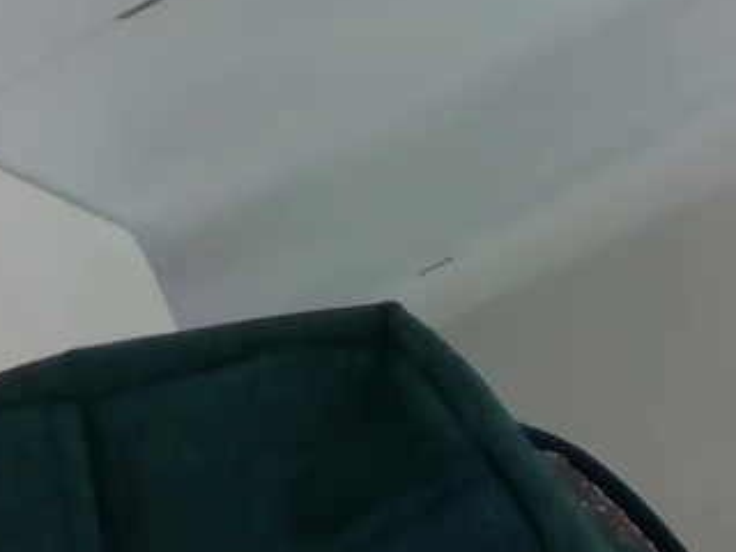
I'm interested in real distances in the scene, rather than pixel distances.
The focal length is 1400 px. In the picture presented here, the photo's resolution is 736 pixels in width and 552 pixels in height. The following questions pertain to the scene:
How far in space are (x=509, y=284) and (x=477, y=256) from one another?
16.4 cm

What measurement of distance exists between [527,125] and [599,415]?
0.534m

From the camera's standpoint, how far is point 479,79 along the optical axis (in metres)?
0.802

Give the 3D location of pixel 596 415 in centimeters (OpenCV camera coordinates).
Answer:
(22.3, 13.6, 138.3)

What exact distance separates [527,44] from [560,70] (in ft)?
0.213

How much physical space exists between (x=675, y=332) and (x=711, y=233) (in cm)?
10.2

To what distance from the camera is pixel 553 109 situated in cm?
90.8

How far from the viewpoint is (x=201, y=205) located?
0.823m

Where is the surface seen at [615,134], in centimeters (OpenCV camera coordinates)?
(18.0, -10.3, 102.5)

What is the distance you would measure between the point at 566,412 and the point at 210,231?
61.6 cm

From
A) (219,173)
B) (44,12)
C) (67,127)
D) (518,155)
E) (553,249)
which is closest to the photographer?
(44,12)

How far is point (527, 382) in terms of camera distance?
1392 mm

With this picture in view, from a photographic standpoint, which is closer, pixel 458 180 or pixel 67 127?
pixel 67 127

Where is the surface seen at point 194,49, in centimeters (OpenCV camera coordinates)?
(-7.7, -10.1, 61.7)

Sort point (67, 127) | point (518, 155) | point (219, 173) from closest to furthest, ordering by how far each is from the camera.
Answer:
point (67, 127)
point (219, 173)
point (518, 155)

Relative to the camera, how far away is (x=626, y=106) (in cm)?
96.6

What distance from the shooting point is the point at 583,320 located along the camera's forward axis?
138.4cm

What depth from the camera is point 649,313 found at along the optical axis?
1374mm

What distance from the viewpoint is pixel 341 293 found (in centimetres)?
113.8

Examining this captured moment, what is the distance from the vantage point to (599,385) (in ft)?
4.534

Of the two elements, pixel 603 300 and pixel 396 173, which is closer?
pixel 396 173

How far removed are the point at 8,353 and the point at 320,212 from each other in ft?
1.207
